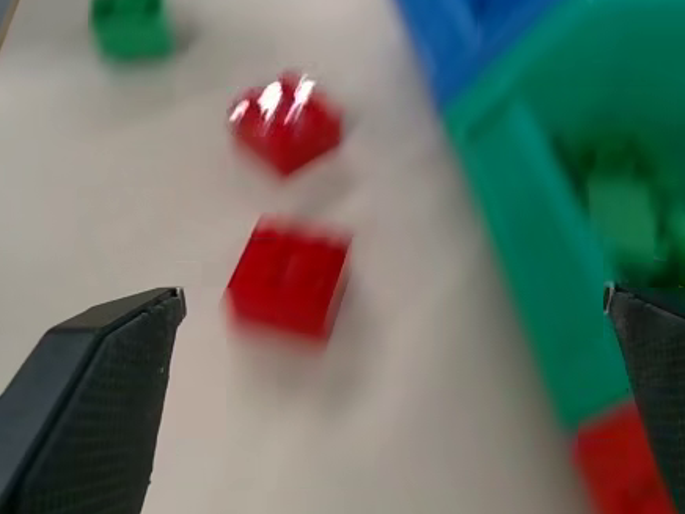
Which direction, left or right, should a viewer glance to move from the green block at pixel (131, 25) over to the red block at pixel (285, 120) in this picture? -> right
To push the red block at pixel (285, 120) away from the green block at pixel (131, 25), should I put my hand on the left or right side of the red block at pixel (285, 120), as seen from the camera? -> left
Which has less clearance from the photo's top edge, the green block at pixel (131, 25) or the red block at pixel (285, 120)? -> the green block
